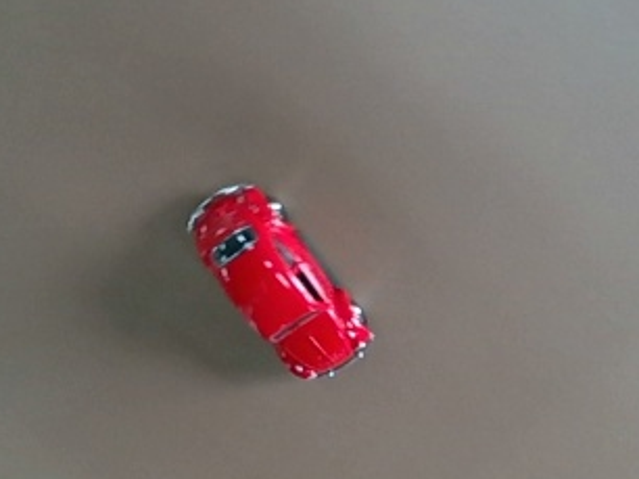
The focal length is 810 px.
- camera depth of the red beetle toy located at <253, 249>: 0.38 meters.
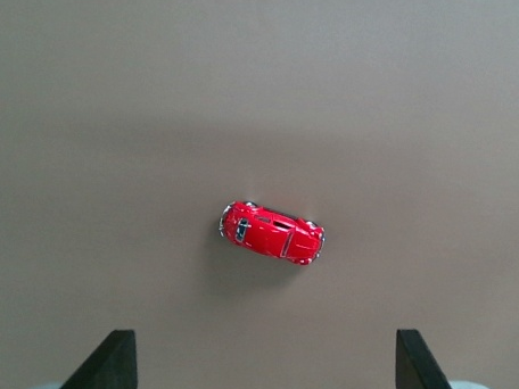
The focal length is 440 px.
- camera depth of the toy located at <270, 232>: 0.45 meters.
